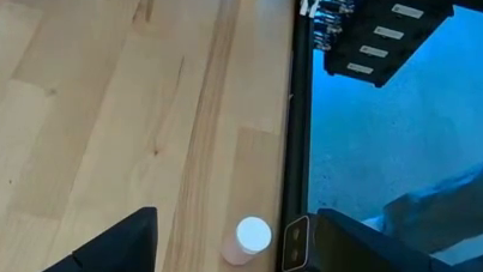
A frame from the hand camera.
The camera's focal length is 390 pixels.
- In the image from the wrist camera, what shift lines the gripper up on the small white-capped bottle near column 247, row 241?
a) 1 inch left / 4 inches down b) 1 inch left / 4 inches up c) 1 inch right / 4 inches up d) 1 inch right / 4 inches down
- d)
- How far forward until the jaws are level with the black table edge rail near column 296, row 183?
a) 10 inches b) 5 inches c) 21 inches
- a)
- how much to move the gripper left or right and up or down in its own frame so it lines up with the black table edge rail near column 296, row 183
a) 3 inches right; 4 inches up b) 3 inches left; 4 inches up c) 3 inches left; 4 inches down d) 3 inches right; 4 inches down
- d)
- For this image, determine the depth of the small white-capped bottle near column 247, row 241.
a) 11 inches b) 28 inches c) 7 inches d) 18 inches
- a)
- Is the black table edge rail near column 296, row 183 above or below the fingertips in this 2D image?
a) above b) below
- a)
